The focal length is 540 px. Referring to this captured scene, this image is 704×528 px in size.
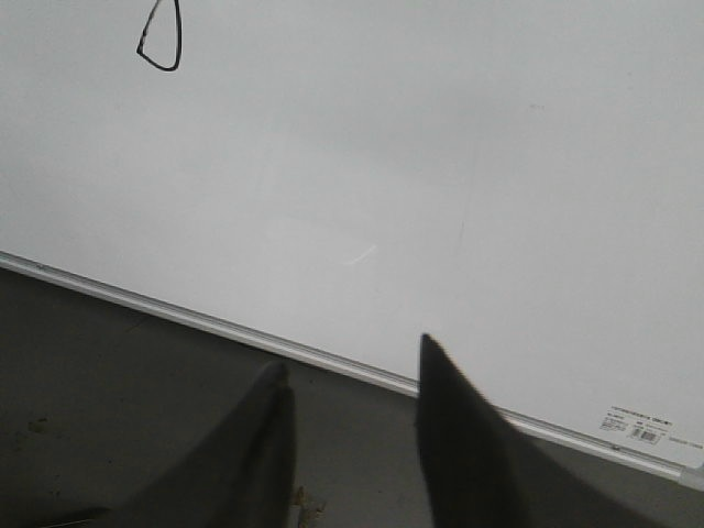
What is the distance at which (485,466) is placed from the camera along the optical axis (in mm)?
73

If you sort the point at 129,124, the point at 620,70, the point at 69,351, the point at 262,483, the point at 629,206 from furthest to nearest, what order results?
1. the point at 69,351
2. the point at 129,124
3. the point at 629,206
4. the point at 620,70
5. the point at 262,483

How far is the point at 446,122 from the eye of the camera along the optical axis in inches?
13.97

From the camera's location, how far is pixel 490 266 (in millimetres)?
396

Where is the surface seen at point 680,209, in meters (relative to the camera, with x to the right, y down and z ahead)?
(0.209, -0.026, 0.345)

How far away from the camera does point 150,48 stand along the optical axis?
383mm

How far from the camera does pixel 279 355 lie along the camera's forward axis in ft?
1.675

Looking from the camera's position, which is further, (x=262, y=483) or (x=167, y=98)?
(x=167, y=98)

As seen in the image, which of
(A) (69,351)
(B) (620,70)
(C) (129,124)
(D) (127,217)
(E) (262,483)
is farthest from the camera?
(A) (69,351)

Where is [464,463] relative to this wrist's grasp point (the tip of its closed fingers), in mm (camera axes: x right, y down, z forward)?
(13, -2, -39)

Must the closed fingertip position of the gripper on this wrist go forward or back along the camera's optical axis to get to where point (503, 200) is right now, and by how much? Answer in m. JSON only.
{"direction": "forward", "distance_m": 0.254}

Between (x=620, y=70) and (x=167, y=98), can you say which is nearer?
(x=620, y=70)

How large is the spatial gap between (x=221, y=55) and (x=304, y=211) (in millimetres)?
123

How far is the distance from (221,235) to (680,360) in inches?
14.08

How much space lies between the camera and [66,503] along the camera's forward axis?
40.74 inches

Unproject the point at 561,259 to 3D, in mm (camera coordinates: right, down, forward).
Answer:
(149, 5, 380)

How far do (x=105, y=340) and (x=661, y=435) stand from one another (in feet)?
3.547

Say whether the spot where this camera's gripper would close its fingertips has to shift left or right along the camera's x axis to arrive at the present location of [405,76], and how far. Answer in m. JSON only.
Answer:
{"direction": "right", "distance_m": 0.033}

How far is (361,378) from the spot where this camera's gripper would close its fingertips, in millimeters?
363

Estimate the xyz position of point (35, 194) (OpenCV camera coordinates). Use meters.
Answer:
(-0.268, -0.049, 0.468)

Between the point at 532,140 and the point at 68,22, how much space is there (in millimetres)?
332

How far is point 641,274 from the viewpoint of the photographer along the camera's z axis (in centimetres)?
37.1

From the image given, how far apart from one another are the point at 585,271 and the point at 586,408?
126 millimetres

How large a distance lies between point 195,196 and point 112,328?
885mm

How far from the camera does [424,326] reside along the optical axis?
1.428 ft

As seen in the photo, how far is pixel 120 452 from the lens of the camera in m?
1.084

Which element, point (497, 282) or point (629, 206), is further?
point (497, 282)
